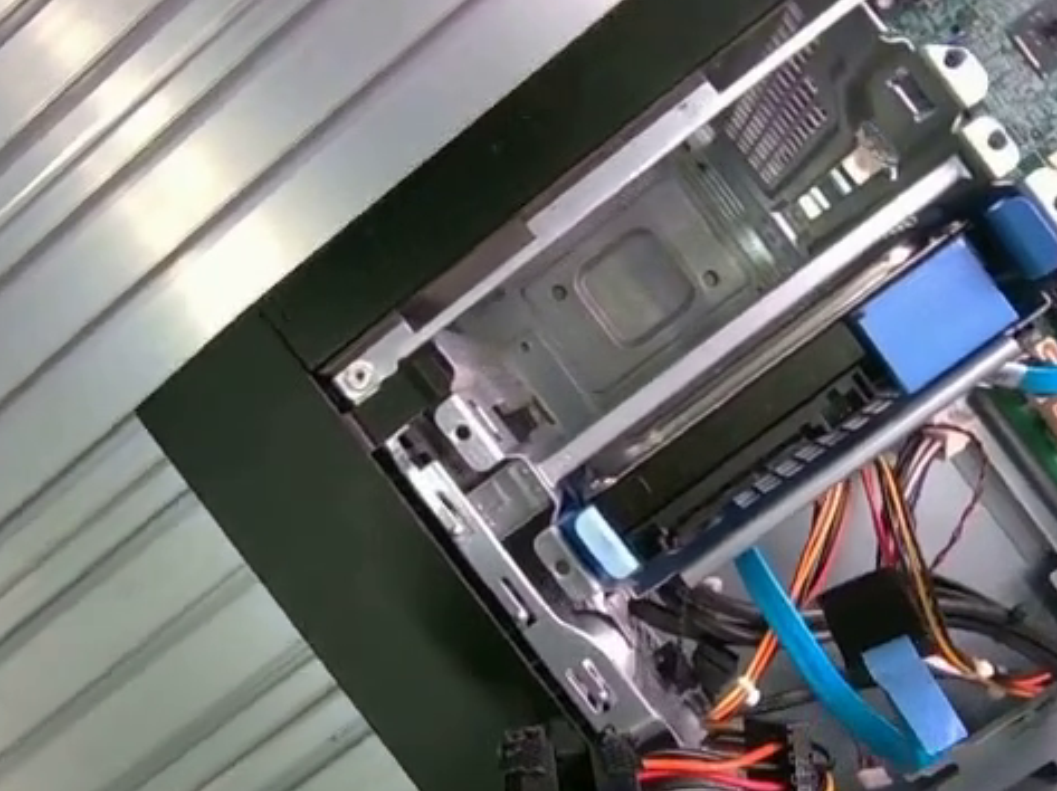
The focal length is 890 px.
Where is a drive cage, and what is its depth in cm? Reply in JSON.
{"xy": [622, 302], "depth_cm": 33.7}
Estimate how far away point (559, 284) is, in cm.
33.8
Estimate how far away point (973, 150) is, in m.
0.174
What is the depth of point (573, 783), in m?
0.146
